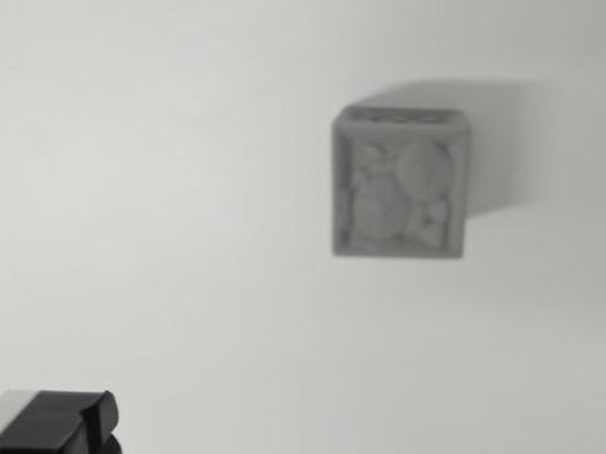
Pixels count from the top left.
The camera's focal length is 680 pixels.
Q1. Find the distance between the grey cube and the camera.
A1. That's 10.4 in.

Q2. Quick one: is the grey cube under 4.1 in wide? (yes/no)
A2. Yes.

